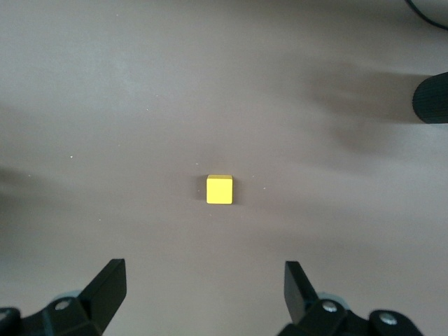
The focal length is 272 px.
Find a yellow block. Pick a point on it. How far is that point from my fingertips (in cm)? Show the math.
Where the fingertips would meet: pixel (208, 267), depth ≈ 16.4 cm
Yellow block: pixel (218, 190), depth ≈ 52.6 cm
Forward = object depth - fingertip depth = 52.6 - 16.4 = 36.2 cm
Right of the fingertips ≈ -0.3 cm
Down from the fingertips ≈ -1.9 cm
Distance = √(forward² + right² + down²) = √(36.2² + (-0.3)² + (-1.9)²) = 36.3 cm
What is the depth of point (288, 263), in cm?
14.9
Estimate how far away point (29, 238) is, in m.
0.599
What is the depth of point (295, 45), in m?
0.533
